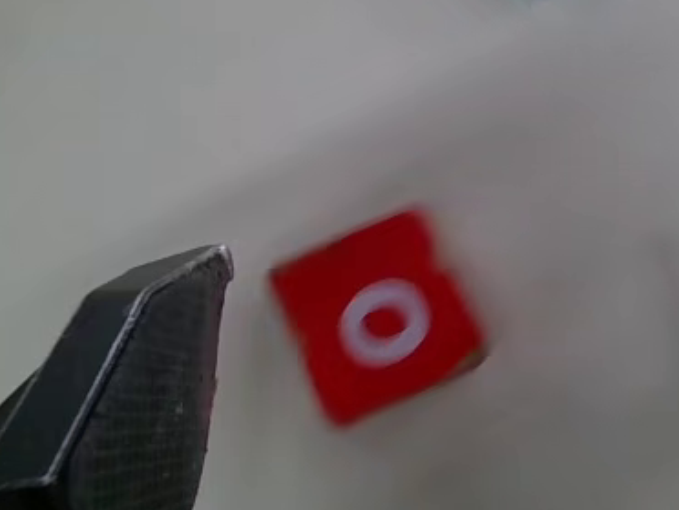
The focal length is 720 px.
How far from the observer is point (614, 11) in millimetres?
155

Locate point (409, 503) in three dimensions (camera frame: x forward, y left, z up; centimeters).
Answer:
(10.9, -1.1, -3.8)

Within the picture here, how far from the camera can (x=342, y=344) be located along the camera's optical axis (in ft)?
0.391

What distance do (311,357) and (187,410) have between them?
3.6 centimetres

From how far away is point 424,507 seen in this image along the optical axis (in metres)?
0.109

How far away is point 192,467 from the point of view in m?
0.086

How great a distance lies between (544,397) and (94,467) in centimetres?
7.6

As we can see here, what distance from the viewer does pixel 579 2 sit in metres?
0.157

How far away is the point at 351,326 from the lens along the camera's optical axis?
0.120 meters

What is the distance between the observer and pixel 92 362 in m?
0.069

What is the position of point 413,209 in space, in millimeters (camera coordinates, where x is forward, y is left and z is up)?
(136, -14, 9)

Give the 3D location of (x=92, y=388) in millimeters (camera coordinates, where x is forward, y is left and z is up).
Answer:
(66, 22, -12)

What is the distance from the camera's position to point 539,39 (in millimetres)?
154

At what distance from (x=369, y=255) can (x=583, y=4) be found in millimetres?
81

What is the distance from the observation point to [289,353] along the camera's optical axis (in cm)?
12.5
